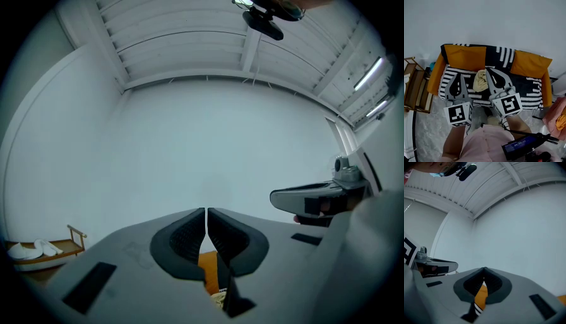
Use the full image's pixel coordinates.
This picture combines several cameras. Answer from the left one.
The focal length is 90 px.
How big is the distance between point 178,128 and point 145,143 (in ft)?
1.160

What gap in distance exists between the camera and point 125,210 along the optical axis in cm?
62.2

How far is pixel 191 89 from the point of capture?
1090 millimetres

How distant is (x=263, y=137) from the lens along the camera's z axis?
884 millimetres

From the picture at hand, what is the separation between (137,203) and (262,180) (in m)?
1.068

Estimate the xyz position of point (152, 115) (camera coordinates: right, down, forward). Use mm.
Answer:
(-581, -534, 951)

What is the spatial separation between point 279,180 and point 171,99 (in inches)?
57.97

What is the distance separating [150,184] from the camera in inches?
28.09

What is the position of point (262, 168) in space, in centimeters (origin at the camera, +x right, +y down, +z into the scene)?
(53.3, 6.4, 78.1)

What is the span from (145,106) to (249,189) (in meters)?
1.472

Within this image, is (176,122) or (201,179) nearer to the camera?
(201,179)

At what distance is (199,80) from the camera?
1.168 m

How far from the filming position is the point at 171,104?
1.005 meters

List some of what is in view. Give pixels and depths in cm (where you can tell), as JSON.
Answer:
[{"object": "plain white wall", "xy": [209, 140], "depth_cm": 85.9}, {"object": "wooden rack", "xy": [67, 245]}]

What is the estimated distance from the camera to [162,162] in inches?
30.74

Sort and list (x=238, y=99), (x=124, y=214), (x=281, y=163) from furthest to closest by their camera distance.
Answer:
(x=238, y=99) > (x=281, y=163) > (x=124, y=214)

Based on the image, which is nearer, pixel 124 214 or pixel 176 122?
pixel 124 214

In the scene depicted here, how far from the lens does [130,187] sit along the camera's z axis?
27.19 inches
